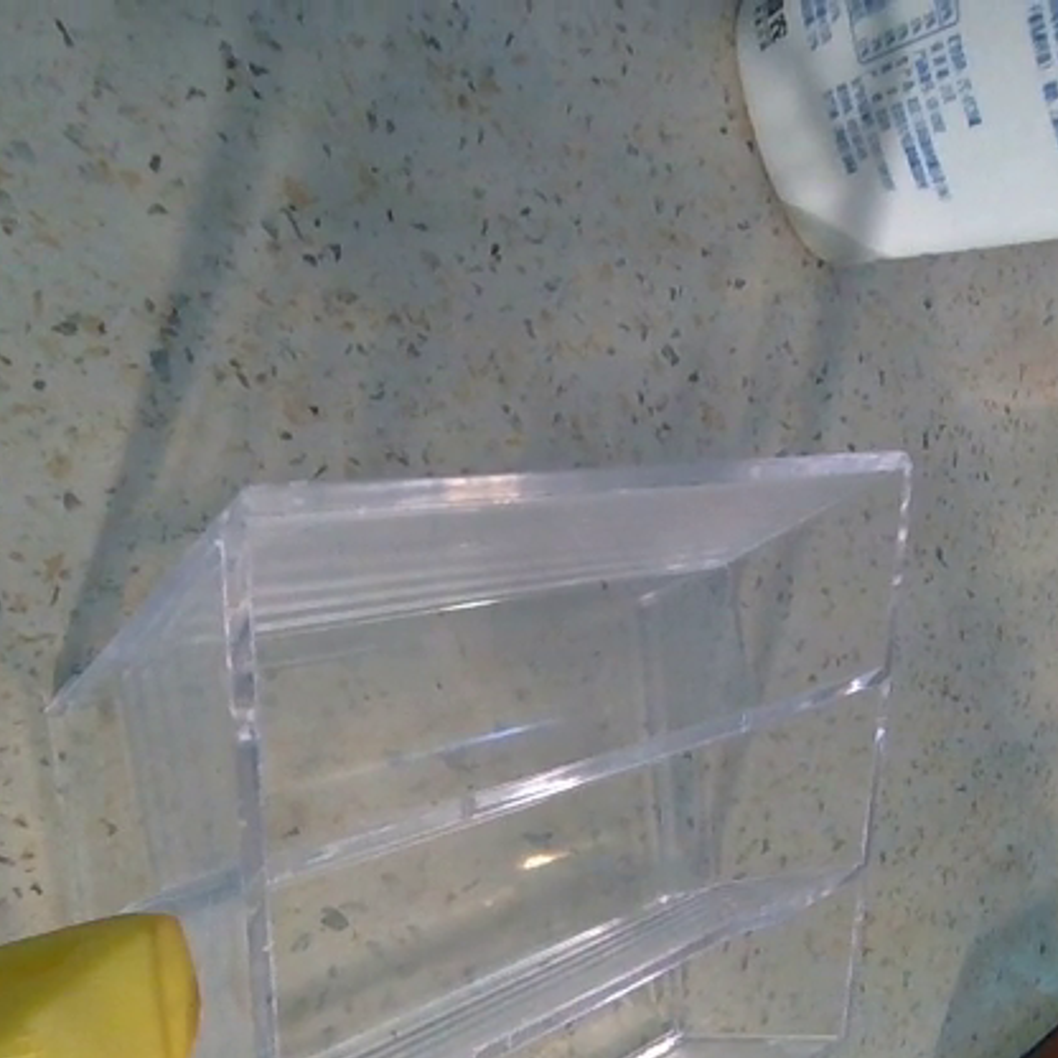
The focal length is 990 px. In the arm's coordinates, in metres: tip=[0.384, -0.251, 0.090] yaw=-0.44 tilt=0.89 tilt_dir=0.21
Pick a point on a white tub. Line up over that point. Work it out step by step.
White tub: pixel (995, 128)
Where the gripper would land: (280, 843)
Error right in the image ≈ 0.105 m
Error up in the image ≈ 0.122 m
Image right, in the arm's axes = (cos(yaw), sin(yaw)) = (cos(-0.44), sin(-0.44)) = (0.905, -0.426)
Image up, in the arm's axes = (-sin(yaw), cos(yaw)) = (0.426, 0.905)
Move = error right × image right + error up × image up = 0.105 × (0.905, -0.426) + 0.122 × (0.426, 0.905) = (0.147, 0.066) m
New position = tip + move = (0.384, -0.251) + (0.147, 0.066) = (0.531, -0.185) m
Length of the move = √(0.147² + 0.066²) = 0.161 m
Already lined up (within 0.02 m)? 0.161 ≥ 0.02, so no
